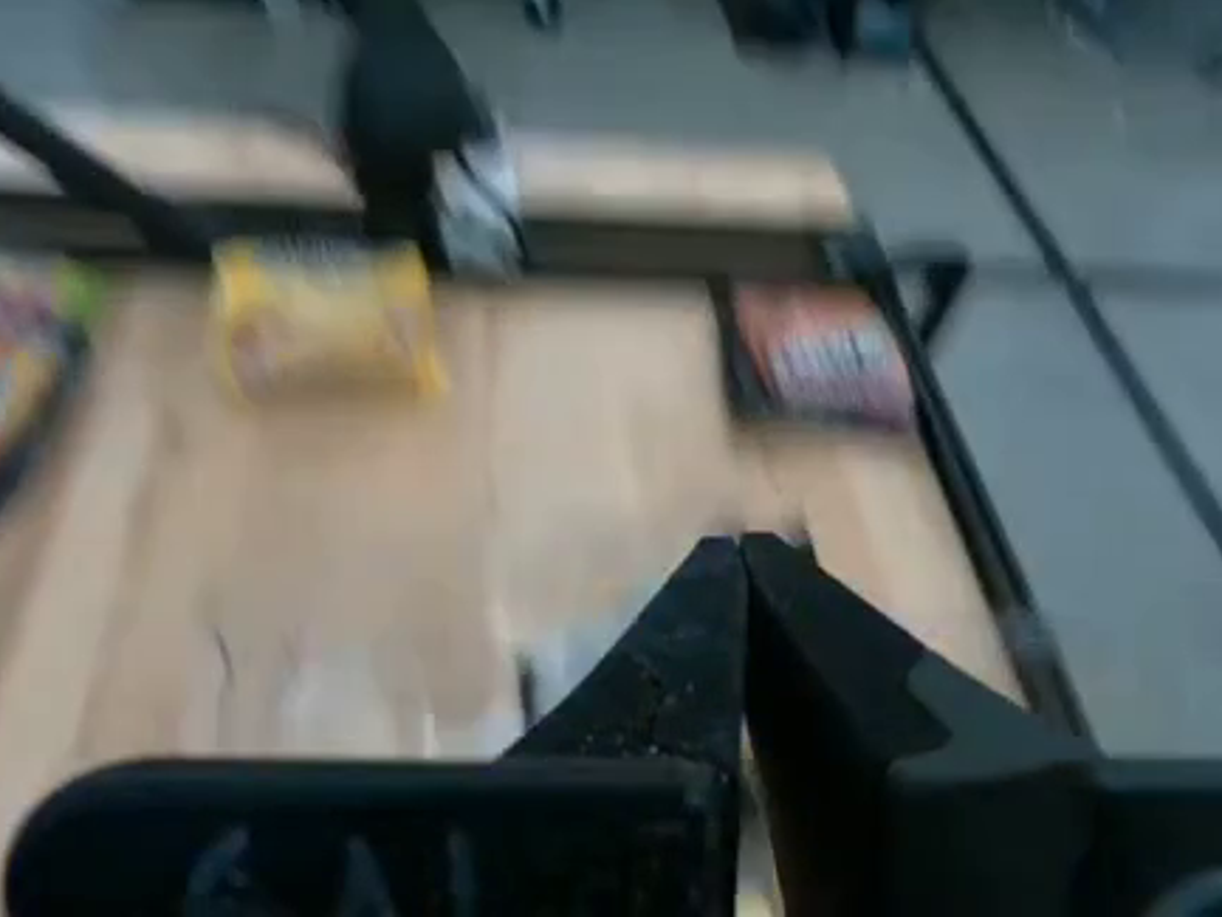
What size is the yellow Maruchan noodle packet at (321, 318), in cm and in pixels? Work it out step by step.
True size ≈ 13.7 cm
Endpoints: (213, 318), (433, 318)
Size in the image = 433 − 213 = 220 px
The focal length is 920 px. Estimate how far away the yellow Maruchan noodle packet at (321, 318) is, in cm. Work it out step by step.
Depth = focal length × true size ÷ size in the image = 920 × 13.7 ÷ 220 = 57.3 cm
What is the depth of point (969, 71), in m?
2.85
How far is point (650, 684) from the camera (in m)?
0.07
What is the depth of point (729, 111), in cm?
247.0
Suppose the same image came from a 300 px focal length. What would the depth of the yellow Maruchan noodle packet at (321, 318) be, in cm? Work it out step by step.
Depth = focal length × true size ÷ size in the image = 300 × 13.7 ÷ 220 = 18.7 cm
